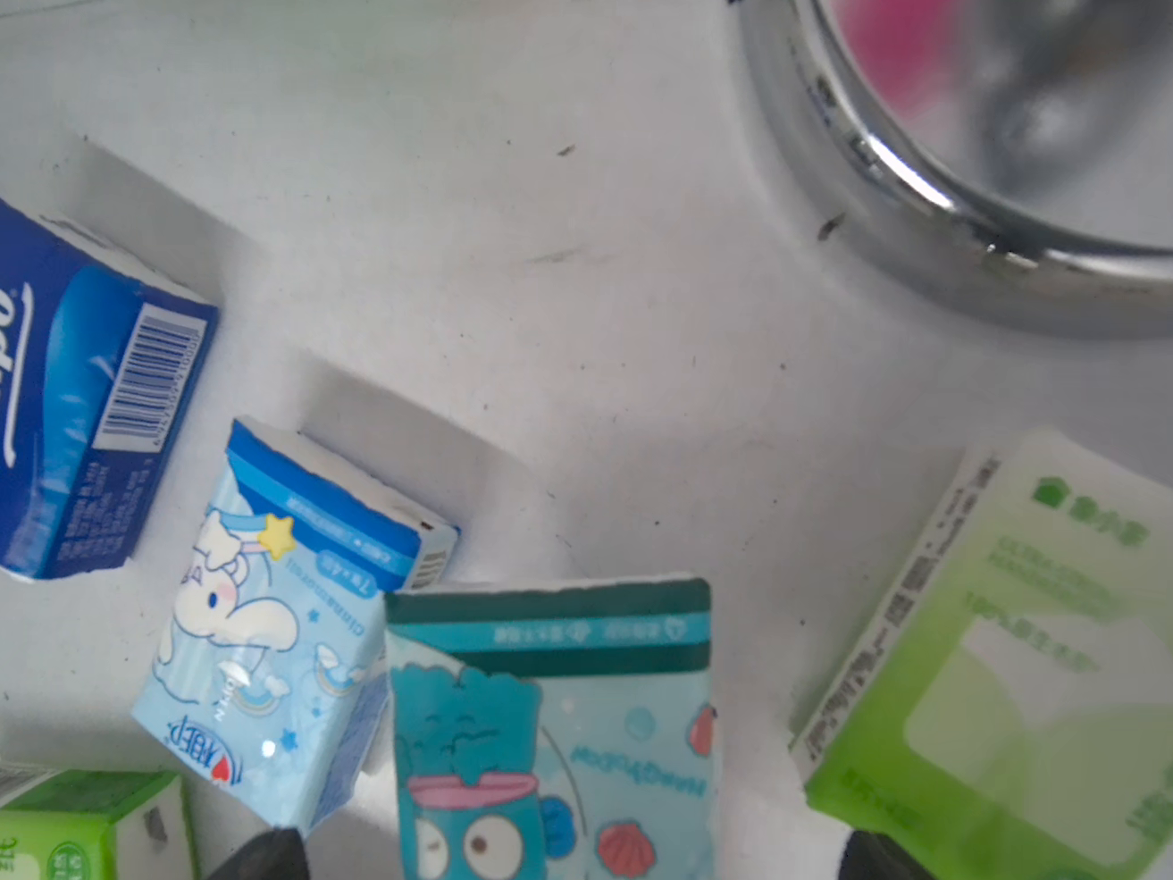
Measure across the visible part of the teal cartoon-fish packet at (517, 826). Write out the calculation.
True span ≈ 4.9 cm
Opposite edges: (397, 832), (716, 818)
Span in the image = sqrt((716 - 397)^2 + (832 - 818)^2) = 319 px
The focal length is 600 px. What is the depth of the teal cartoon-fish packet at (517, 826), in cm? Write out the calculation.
Depth = focal length * true span / span in the image = 600 * 4.9 / 319 = 9.2 cm
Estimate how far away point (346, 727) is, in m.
0.132
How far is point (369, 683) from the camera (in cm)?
13.4
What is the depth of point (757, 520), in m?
0.133
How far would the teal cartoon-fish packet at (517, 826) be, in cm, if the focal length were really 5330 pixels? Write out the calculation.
Depth = focal length * true span / span in the image = 5330 * 4.9 / 319 = 81.9 cm
